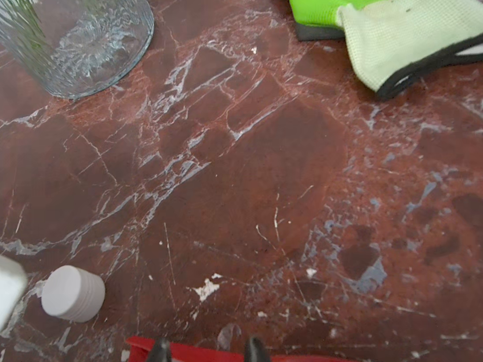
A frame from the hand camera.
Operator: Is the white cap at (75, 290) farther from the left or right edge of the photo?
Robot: right
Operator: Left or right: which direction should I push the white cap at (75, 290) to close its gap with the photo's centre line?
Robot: right
